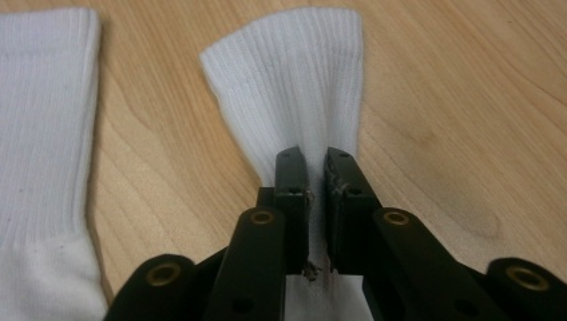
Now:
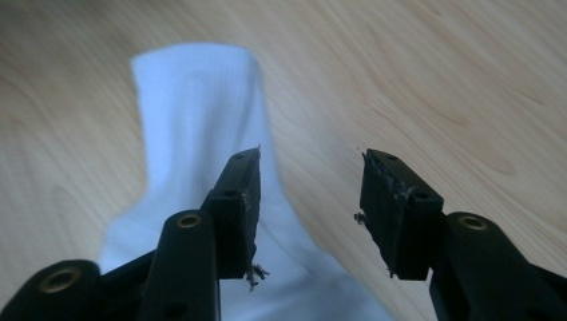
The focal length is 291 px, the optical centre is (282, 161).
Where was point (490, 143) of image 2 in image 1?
[464, 177]
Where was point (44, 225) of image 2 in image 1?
out of view
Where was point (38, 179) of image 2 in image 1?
out of view
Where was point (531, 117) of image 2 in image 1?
[556, 135]
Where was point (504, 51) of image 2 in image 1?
[534, 16]
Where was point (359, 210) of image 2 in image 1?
hidden
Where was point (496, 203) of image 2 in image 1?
hidden
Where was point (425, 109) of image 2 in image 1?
[362, 110]
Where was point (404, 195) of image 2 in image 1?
on the gripper
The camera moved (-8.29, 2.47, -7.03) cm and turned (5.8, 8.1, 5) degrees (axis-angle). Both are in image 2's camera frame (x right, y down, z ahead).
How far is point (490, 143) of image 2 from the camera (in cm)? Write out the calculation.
Same point in image 1: (464, 177)
Lens distortion: small
Without the rotation = (464, 177) rotated by (-5.8, -8.1, -5) degrees = (414, 191)
Shift in x = 414 - 490 = -76 px
Pixels from centre = 414 - 282 = 132 px
Depth = (focal length * move right - pixels from centre * move ahead) / shift = (291 * (-8.29) - 132 * (-7.03)) / (-76) = (-2412.39 - (-927.96)) / (-76) = -1484.43 / (-76) = 19.5 cm
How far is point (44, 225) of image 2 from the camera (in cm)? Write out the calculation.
Same point in image 1: out of view, so can't triangulate
Depth by eye: about 14.8 cm
